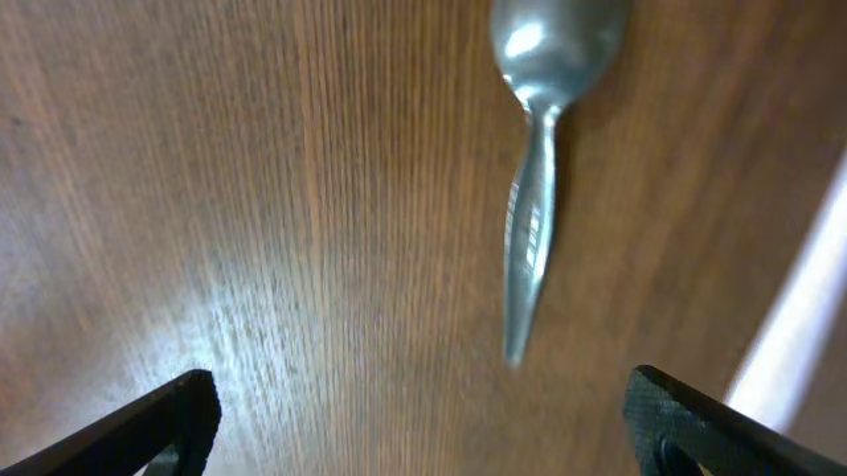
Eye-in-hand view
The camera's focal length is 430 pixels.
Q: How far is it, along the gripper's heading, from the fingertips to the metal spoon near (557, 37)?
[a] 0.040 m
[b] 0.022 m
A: a
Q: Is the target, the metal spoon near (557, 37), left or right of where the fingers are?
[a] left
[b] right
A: b
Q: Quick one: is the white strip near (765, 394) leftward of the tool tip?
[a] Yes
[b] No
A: b
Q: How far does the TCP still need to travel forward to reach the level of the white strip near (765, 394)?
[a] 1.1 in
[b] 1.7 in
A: b
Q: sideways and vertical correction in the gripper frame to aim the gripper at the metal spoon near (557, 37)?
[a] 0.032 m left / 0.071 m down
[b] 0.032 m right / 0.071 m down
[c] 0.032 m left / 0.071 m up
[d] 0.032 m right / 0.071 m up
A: d
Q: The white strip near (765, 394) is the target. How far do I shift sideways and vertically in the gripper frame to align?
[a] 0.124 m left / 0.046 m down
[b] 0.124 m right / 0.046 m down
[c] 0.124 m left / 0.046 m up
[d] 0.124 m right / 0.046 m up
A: b
